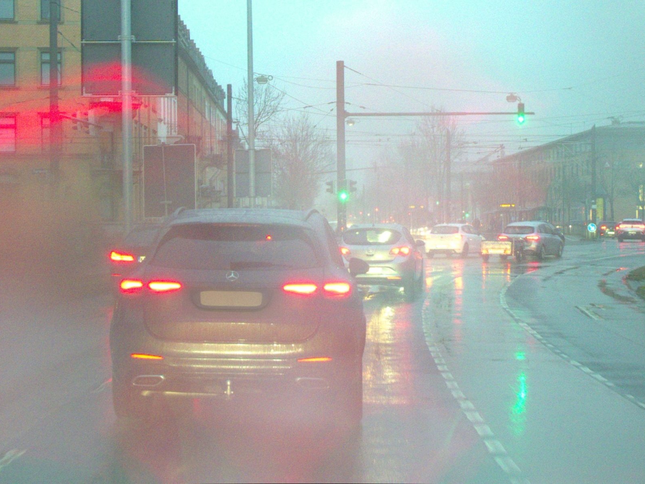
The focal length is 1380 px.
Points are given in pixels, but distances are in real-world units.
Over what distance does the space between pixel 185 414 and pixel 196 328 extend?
571 millimetres

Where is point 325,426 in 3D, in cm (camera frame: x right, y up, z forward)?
(2, -122, 918)

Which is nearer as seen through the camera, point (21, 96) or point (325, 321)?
point (325, 321)

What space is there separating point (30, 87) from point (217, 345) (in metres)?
64.5

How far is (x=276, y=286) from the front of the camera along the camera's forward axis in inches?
366

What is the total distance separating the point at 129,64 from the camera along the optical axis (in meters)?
34.9

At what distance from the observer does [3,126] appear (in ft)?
234

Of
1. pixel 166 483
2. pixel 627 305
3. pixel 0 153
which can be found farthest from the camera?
pixel 0 153

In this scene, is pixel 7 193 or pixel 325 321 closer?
pixel 325 321

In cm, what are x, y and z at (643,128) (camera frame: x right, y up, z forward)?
(711, 251, 3069)

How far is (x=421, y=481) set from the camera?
8995 mm

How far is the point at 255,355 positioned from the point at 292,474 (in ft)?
2.71

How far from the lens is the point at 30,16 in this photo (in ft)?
234

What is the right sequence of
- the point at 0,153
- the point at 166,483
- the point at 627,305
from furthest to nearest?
the point at 0,153 → the point at 627,305 → the point at 166,483

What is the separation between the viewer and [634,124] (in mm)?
30657

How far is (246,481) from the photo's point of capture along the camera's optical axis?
9.13 m

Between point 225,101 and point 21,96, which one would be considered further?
point 21,96

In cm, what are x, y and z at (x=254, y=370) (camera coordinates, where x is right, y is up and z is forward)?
(-46, -85, 926)

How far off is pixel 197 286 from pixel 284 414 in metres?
1.03

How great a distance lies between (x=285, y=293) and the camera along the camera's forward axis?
931 centimetres

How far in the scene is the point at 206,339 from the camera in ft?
30.4

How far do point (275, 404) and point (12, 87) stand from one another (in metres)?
64.7

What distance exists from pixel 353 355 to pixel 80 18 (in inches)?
2565
